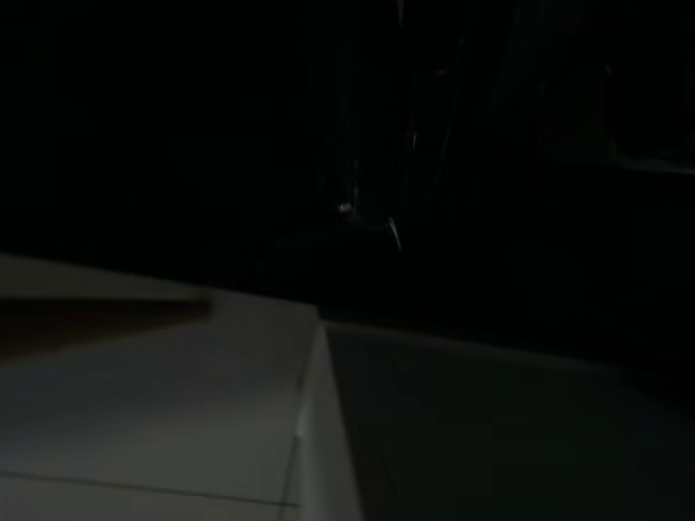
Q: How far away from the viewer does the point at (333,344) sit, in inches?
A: 20 in
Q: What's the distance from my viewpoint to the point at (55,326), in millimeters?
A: 359 mm
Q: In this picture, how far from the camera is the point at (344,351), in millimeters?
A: 496 mm
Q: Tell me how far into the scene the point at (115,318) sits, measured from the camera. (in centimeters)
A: 43 cm
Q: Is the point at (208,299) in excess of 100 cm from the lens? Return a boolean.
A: false
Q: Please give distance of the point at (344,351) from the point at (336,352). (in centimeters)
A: 1 cm
